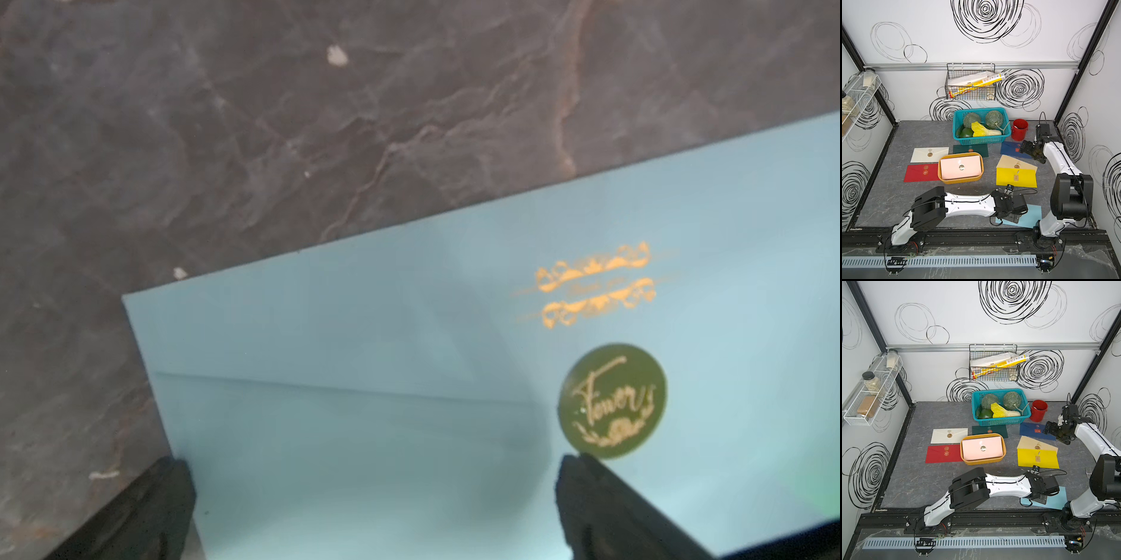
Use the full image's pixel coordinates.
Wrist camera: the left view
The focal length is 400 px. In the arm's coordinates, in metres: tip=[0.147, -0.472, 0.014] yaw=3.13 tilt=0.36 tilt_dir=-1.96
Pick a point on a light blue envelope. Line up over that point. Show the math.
Light blue envelope: at (362, 348)
Where the gripper would land: (369, 457)
Offset right in the picture ≈ -0.001 m
Offset up in the picture ≈ 0.027 m
Picture right, in the arm's axes = (cos(yaw), sin(yaw)) = (cos(3.13), sin(3.13)) = (-1.000, 0.012)
Picture up, in the arm's axes = (-sin(yaw), cos(yaw)) = (-0.012, -1.000)
Move = offset right × picture right + offset up × picture up = -0.001 × (-1.000, 0.012) + 0.027 × (-0.012, -1.000) = (0.001, -0.027) m
Goal = tip + move = (0.147, -0.472) + (0.001, -0.027) = (0.148, -0.499) m
Length of the move = √(0.001² + (-0.027)²) = 0.027 m
Lined up already (within 0.02 m)? 0.027 ≥ 0.02, so no
